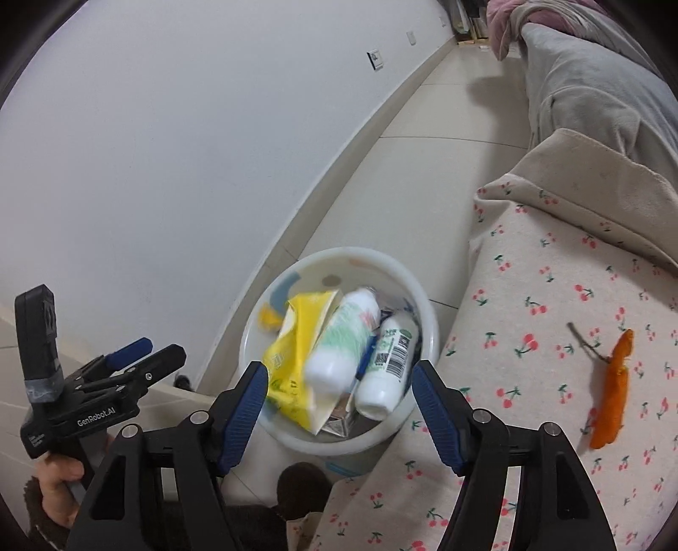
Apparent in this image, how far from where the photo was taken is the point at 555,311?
0.440 ft

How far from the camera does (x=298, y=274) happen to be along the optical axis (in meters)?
0.267

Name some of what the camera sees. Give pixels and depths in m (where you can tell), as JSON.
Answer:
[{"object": "orange peel", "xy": [612, 389]}, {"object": "yellow packet", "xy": [292, 351], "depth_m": 0.211}, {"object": "white trash bin", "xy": [424, 305], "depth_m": 0.186}, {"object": "cherry-print cloth", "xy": [551, 297], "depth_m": 0.139}]

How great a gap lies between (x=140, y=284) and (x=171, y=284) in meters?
0.073

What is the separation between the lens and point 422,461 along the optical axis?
135 mm

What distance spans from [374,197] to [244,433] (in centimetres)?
72.6

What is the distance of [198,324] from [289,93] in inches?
25.17

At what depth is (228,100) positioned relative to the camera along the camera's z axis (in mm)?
421

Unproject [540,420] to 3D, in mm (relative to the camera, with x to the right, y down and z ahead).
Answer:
(125, 76, 112)

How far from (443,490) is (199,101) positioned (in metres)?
0.693

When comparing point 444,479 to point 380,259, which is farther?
point 380,259

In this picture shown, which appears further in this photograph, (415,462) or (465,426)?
(415,462)

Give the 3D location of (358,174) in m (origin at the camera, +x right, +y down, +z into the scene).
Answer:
(0.064, -0.405, 0.788)

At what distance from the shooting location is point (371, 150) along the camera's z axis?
0.829 m

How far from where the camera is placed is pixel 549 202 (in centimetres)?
14.6

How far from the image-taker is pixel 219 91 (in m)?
0.396

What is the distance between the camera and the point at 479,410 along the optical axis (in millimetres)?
72

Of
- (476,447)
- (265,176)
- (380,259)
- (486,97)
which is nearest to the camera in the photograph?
(476,447)
